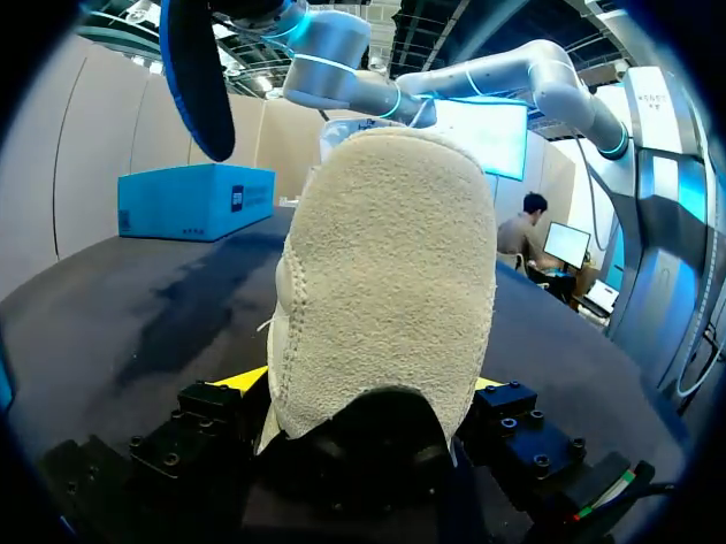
Q1. Distance from camera: which is greater, the spot at (425, 143) or the spot at (191, 280)?
A1. The spot at (191, 280) is the more distant one.

Q2. I'd like the distance from the camera to the spot at (279, 392). (Unit: inches)
A2. About 2.5 in.

Q3. Could you check which is nearer to the camera, the spot at (482, 236) or the spot at (211, 301)?
A3. The nearer one is the spot at (482, 236).

Q4. Where along the depth axis is the spot at (218, 189), counting from the camera? (Unit: inches)
A4. Looks like 14.1 in.

Q5. How far from the spot at (482, 236) is the spot at (425, 143)? (Unit: inches)
A5. About 1.2 in.

